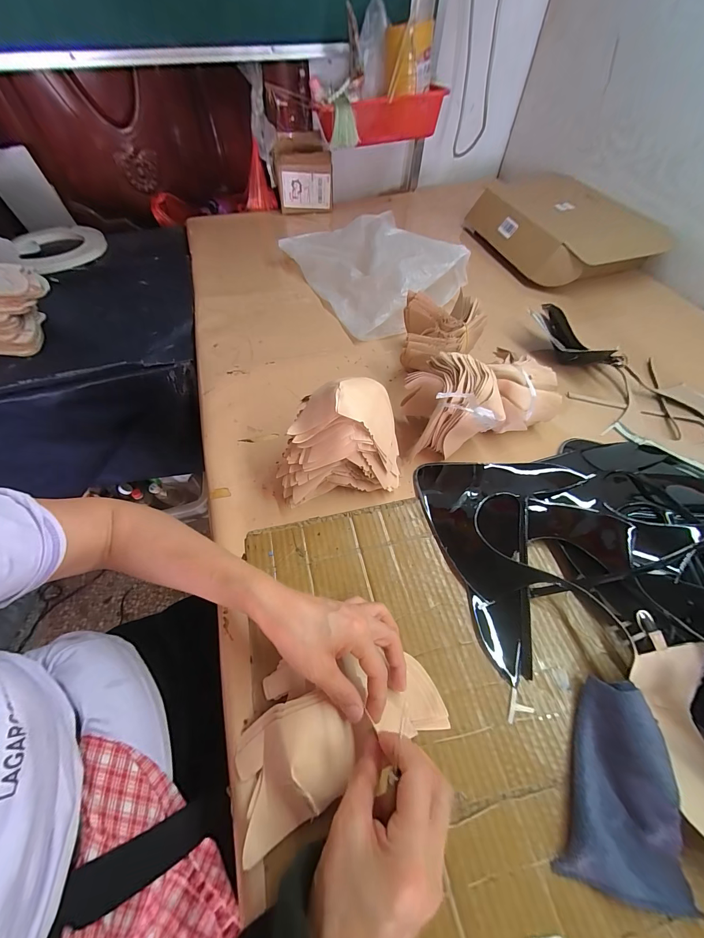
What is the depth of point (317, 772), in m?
0.264
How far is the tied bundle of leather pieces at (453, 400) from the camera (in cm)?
44.4
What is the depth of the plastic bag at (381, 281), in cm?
69.3
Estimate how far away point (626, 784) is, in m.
0.243
